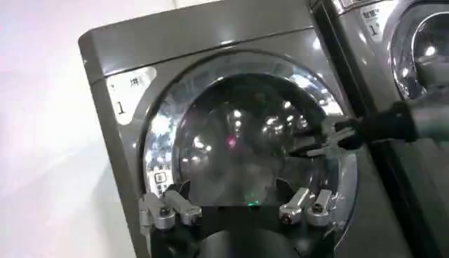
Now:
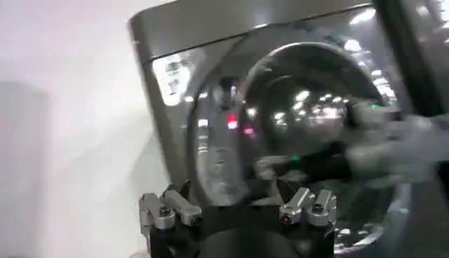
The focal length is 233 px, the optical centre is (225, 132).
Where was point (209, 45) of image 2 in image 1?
[162, 64]
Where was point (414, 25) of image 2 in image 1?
[353, 48]
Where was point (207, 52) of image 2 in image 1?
[158, 70]
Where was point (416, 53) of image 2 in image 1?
[356, 73]
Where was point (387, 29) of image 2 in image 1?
[331, 51]
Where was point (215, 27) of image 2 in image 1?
[168, 47]
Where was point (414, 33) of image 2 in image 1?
[353, 55]
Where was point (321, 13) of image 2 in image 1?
[270, 36]
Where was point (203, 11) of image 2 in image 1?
[156, 31]
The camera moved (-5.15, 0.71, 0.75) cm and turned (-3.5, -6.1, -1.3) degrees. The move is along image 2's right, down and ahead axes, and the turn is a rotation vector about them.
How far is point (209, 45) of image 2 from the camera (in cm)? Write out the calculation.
In image 1: (162, 64)
Lens distortion: small
Corrected for the turn = (162, 64) rotated by (3.5, 6.1, 1.3) degrees = (189, 49)
Disparity in x = 189 - 209 = -20 px
Pixels from centre = 189 - 225 = -36 px
Depth = (focal length * move right - pixels from centre * move ahead) / disparity = (233 * (-5.15) - (-36) * 0.75) / (-20) = (-1199.95 - (-27)) / (-20) = -1172.95 / (-20) = 58.6 cm
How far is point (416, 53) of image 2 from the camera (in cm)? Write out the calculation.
In image 1: (356, 73)
Lens distortion: small
Corrected for the turn = (356, 73) rotated by (3.5, 6.1, 1.3) degrees = (395, 56)
Disparity in x = 395 - 416 = -21 px
Pixels from centre = 395 - 225 = 170 px
Depth = (focal length * move right - pixels from centre * move ahead) / disparity = (233 * (-5.15) - 170 * 0.75) / (-21) = (-1199.95 - 127.5) / (-21) = -1327.45 / (-21) = 63.2 cm
